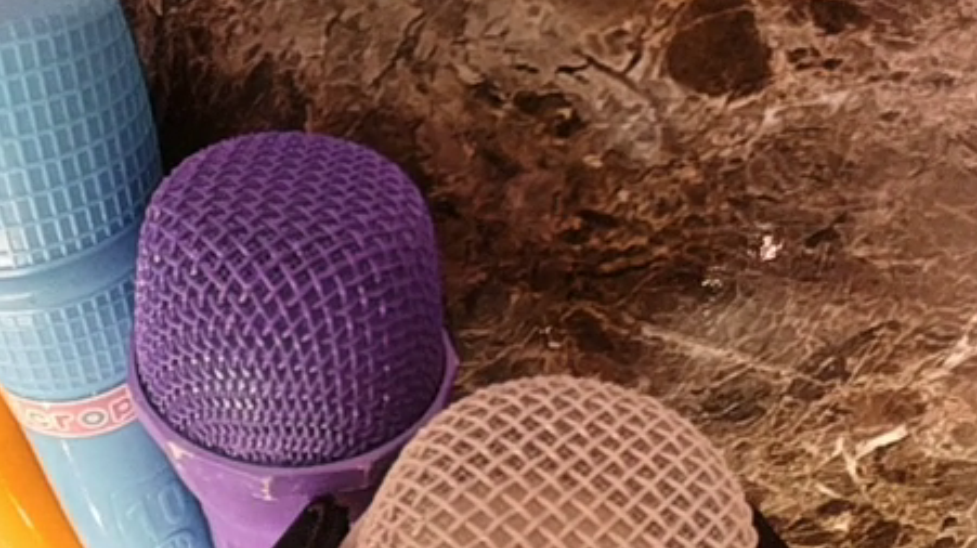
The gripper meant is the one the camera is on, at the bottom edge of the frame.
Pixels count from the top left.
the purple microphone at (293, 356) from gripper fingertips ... 42 mm
